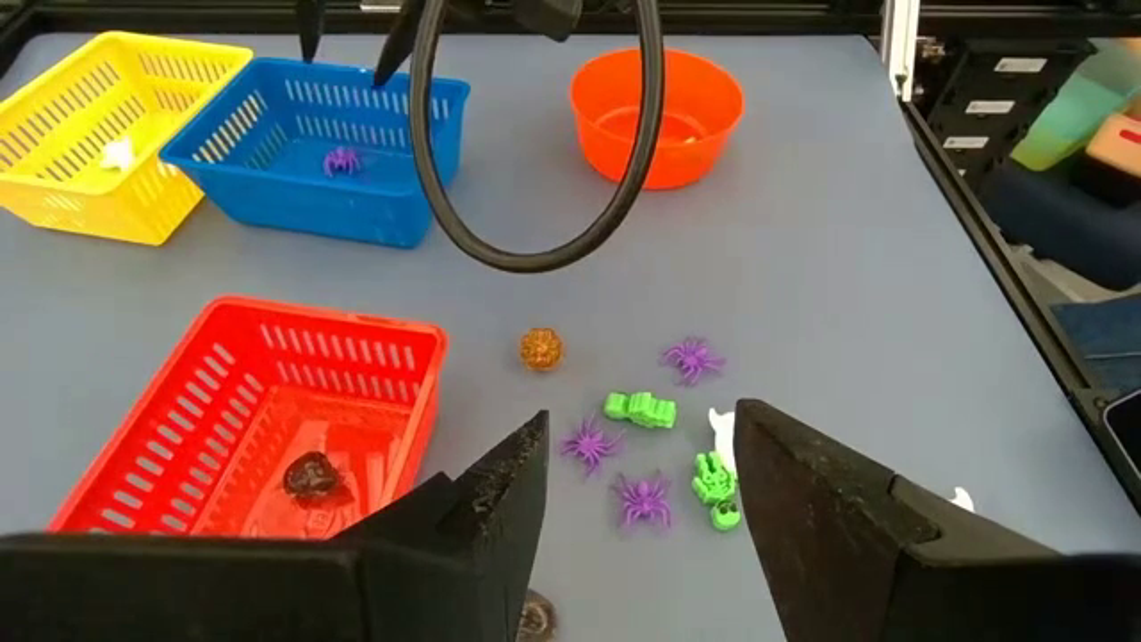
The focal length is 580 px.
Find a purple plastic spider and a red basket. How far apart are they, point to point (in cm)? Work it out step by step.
Purple plastic spider: pixel (644, 496), depth ≈ 26.7 cm
Red basket: pixel (287, 380), depth ≈ 29.1 cm
Gap in the image plane ≈ 18.5 cm
Depth gap = 29.1 − 26.7 = 2.4 cm
Total distance = √(gap in the image plane² + depth gap²) = √(18.5² + 2.4²) = 18.7 cm
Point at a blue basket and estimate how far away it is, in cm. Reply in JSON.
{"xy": [295, 109], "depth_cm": 40.3}
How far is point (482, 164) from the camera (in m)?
0.410
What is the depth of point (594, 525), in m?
0.261
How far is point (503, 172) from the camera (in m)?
0.406
